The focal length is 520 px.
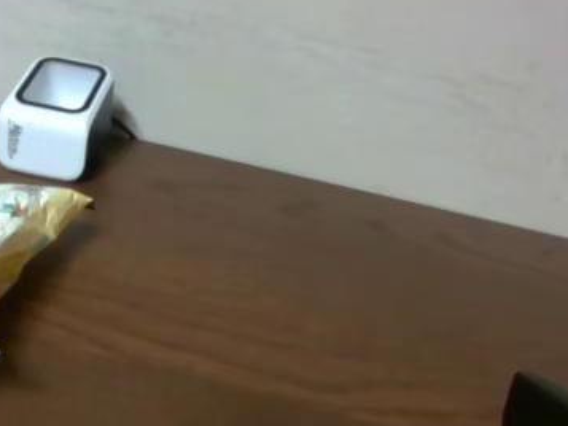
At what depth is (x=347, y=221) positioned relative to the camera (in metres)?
0.55

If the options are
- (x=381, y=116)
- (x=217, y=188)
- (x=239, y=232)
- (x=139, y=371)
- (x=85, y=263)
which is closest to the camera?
(x=139, y=371)

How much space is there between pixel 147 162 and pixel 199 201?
96 millimetres

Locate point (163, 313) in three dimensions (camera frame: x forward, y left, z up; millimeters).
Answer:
(357, 86, -72)

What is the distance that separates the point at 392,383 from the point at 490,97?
36.1 cm

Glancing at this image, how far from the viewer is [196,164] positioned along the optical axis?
0.59m

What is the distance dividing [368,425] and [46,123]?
1.231 ft

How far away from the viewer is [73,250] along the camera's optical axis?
1.306 feet

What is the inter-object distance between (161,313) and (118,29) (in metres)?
0.36

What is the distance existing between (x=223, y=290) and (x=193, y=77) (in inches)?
11.41

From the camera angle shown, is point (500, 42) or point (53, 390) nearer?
point (53, 390)

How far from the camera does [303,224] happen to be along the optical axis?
52.2cm

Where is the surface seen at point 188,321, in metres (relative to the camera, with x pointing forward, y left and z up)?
(0.357, 0.068, -0.077)

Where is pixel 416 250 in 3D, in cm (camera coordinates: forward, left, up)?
(53.2, -13.1, -3.8)

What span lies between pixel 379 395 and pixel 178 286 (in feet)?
0.54

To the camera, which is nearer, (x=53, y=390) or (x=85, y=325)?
(x=53, y=390)

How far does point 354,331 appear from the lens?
1.289ft

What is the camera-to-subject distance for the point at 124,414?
0.28 metres

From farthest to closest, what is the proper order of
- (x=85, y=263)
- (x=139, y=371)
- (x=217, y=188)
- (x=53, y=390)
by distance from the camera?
(x=217, y=188) > (x=85, y=263) > (x=139, y=371) > (x=53, y=390)

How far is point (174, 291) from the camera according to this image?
38.2 cm

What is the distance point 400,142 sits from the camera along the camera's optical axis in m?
0.61

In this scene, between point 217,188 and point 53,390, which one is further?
point 217,188

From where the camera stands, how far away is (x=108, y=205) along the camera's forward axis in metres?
0.47
